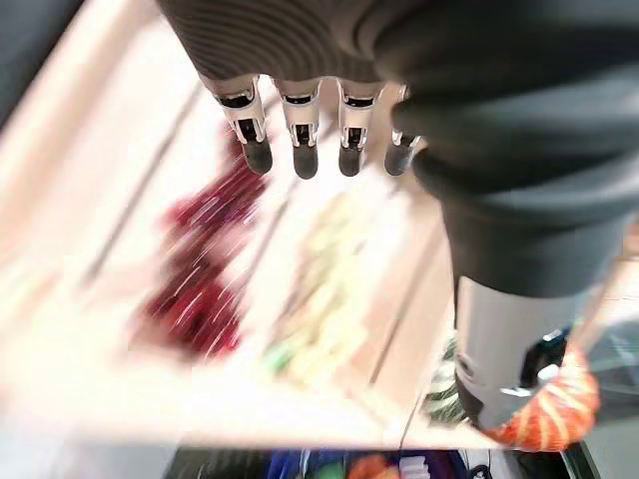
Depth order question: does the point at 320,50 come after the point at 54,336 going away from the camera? No.
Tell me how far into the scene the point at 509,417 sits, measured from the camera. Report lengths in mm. 83 mm.
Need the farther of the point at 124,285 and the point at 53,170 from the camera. The point at 124,285.
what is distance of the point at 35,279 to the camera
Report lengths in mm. 210 mm.
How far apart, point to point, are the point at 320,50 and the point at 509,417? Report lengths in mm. 100 mm.
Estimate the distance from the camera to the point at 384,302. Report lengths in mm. 478 mm.
